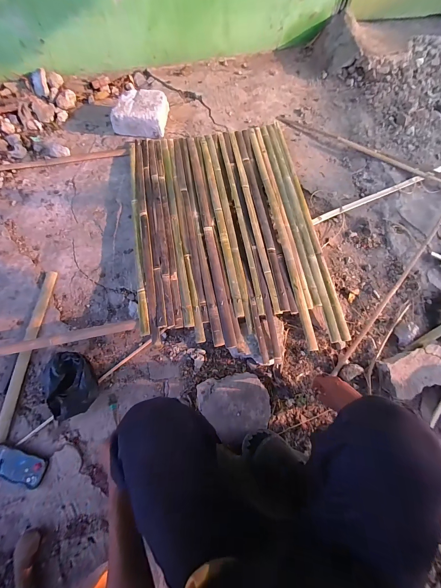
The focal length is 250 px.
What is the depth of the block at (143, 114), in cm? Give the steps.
Opposite edges: (110, 113), (168, 113)
Real size ≈ 26.8 cm
Size in the image = 168 - 110 = 58 px
Distance = focal length * real size / size in the image = 250 * 26.8 / 58 = 115.5 cm
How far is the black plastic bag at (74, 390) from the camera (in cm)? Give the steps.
Opposite edges: (66, 351), (66, 420)
Real size ≈ 21.8 cm
Size in the image = 420 - 351 = 69 px
Distance = focal length * real size / size in the image = 250 * 21.8 / 69 = 79.0 cm
